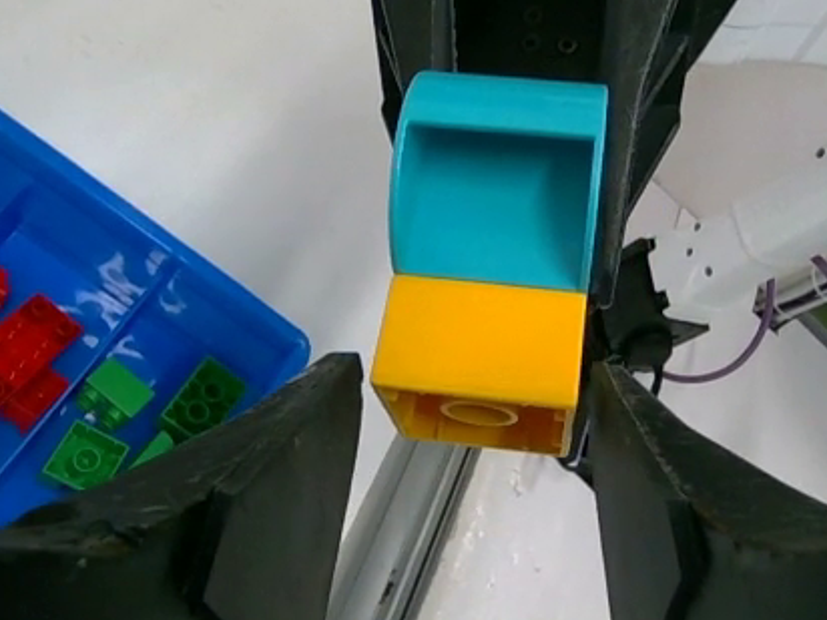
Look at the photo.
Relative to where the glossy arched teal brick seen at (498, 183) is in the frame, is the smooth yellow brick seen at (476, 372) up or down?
down

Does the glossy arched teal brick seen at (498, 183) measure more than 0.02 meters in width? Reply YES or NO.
YES

